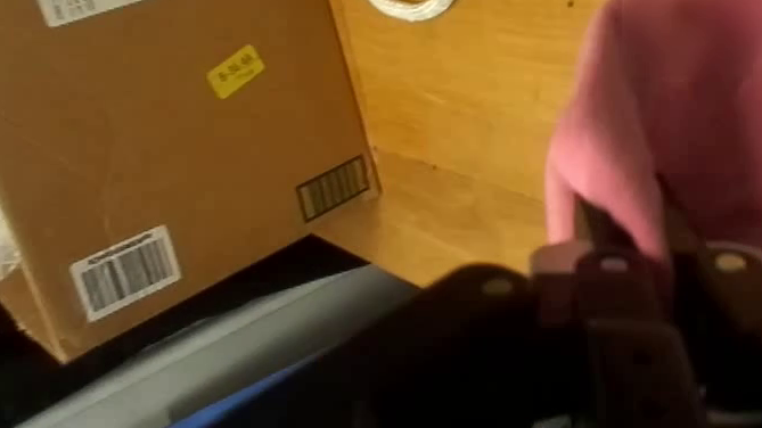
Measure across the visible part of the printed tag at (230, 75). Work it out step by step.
True size: about 4.8 cm
Endpoints: (212, 88), (258, 56)
Size in the image = sqrt((258 - 212)^2 + (88 - 56)^2) = 56 px
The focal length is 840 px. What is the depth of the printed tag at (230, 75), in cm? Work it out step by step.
Distance = focal length * true size / size in the image = 840 * 4.8 / 56 = 72.0 cm
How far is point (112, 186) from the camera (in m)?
0.63
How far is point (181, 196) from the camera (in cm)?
67.4
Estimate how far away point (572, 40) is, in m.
0.56
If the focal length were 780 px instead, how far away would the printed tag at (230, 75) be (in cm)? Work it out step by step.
Distance = focal length * true size / size in the image = 780 * 4.8 / 56 = 66.9 cm
